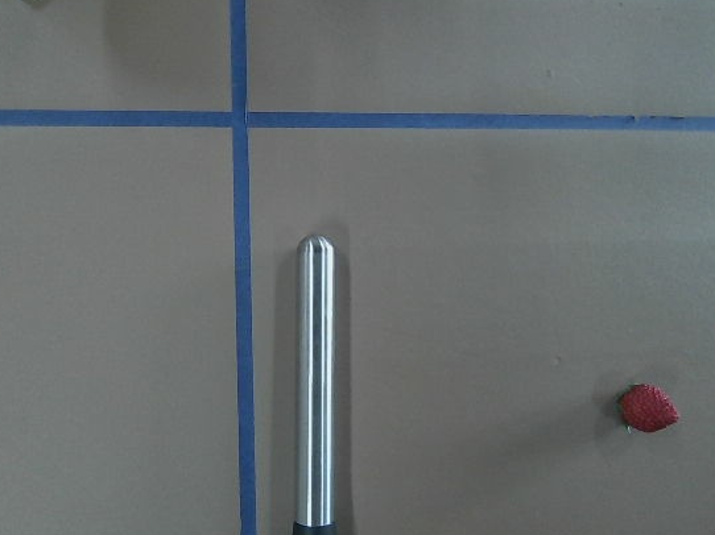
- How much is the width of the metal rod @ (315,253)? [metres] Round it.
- About 0.02 metres.
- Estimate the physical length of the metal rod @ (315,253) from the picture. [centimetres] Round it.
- About 17 centimetres.
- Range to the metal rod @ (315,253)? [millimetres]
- About 371 millimetres.
